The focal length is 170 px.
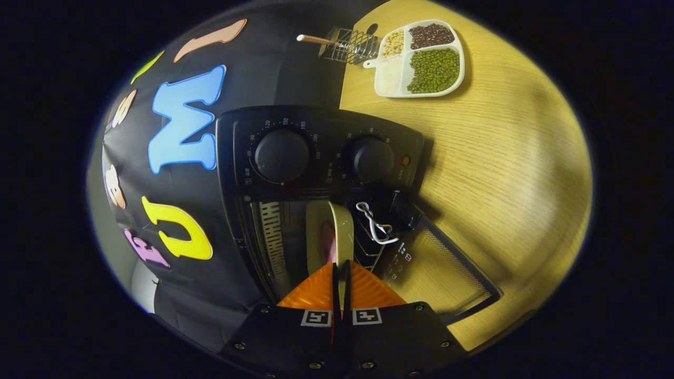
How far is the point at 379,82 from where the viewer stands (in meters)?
0.196

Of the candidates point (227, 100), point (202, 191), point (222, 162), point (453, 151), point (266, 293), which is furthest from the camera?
point (202, 191)

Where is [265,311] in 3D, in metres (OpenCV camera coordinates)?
(-0.035, 0.066, 0.057)

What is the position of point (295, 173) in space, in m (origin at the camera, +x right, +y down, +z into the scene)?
(-0.028, -0.014, 0.106)

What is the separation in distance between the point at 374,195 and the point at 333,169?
0.175 ft

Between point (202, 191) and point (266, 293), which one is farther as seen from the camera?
point (202, 191)

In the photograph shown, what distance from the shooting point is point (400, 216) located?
0.153 metres

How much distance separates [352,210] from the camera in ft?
0.546

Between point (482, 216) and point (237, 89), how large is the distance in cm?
50.2

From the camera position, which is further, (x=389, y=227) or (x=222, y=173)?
(x=389, y=227)

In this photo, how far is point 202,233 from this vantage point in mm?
409

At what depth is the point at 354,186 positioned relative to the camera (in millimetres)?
143

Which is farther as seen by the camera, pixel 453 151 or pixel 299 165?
pixel 453 151

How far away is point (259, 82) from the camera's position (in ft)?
0.918

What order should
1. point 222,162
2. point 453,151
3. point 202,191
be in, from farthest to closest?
point 202,191
point 453,151
point 222,162

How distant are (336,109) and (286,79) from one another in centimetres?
32.8

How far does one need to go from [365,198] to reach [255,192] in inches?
3.82

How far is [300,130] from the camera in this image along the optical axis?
0.104 metres

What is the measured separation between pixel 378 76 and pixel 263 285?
373 millimetres

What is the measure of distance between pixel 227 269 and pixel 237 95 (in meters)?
0.690

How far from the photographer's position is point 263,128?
3.69 inches

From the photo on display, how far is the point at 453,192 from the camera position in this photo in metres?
0.137

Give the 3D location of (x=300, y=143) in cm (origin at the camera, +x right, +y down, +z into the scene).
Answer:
(-2.4, -3.5, 9.9)
